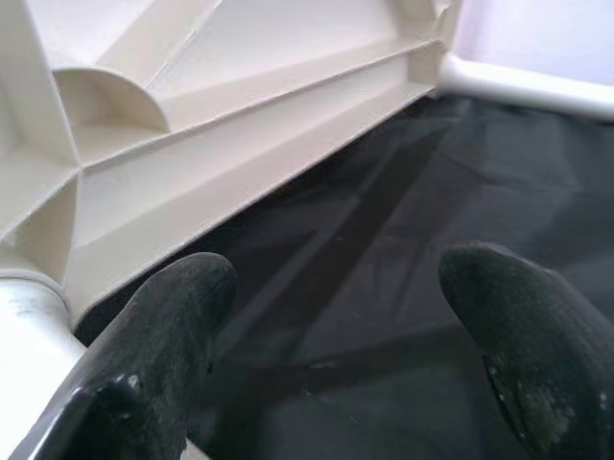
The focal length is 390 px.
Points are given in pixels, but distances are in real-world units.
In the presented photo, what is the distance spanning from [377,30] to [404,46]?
0.033m

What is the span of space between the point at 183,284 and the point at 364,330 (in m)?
0.118

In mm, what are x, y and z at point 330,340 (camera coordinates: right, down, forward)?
(11, 51, 172)

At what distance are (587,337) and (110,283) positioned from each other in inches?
6.01

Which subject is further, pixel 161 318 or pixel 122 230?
pixel 122 230

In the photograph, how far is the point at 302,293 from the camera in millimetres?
198

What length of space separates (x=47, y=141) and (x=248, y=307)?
4.36 inches

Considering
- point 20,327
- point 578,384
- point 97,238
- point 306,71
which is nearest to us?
point 578,384

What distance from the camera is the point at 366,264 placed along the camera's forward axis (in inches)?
8.62

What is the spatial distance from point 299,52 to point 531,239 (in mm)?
188

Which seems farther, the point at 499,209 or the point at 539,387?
the point at 499,209

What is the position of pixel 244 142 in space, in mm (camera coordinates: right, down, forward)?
(-37, -50, 232)

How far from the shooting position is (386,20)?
0.337 meters

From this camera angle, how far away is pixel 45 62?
10.0cm

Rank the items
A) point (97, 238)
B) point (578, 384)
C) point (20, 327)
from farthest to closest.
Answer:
point (97, 238), point (20, 327), point (578, 384)

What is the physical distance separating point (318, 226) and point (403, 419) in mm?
136

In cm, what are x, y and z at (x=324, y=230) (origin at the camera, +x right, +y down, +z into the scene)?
(1.2, 0.3, 25.0)

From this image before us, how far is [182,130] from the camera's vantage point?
16.1 cm

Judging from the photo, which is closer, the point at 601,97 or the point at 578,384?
the point at 578,384

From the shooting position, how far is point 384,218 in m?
0.262

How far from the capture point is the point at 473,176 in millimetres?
312

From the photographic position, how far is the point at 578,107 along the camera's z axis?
36.9 cm

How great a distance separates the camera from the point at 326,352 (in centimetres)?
16.7
